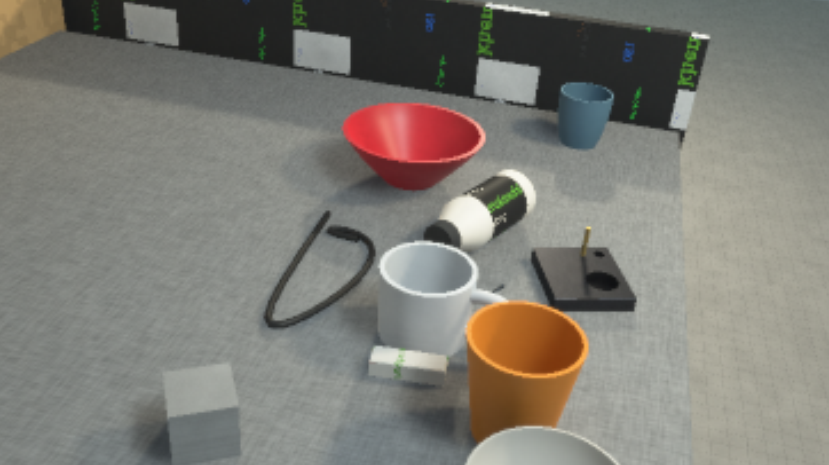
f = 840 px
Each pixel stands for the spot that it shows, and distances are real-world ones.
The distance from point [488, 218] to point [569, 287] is 9.2 cm.
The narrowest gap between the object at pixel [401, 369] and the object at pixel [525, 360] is 2.9 cm.
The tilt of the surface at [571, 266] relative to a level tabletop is 1°.
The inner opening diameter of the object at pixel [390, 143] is 13.1 cm.
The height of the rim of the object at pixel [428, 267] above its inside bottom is 5.4 cm.
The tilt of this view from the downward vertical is 59°.
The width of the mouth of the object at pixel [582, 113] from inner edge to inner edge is 5.4 cm.
